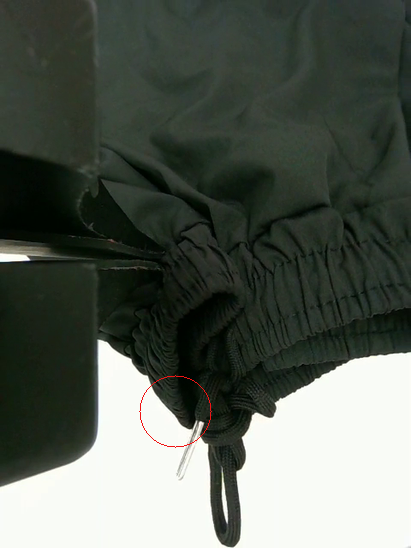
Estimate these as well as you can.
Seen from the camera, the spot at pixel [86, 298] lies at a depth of 0.033 meters.
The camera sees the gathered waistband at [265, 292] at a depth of 0.146 meters.
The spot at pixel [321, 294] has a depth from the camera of 0.142 meters.
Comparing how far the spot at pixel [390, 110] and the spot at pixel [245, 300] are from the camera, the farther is the spot at pixel [390, 110].
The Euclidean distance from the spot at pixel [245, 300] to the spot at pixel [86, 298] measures 0.116 meters.
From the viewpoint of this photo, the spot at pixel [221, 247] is 0.156 meters away.
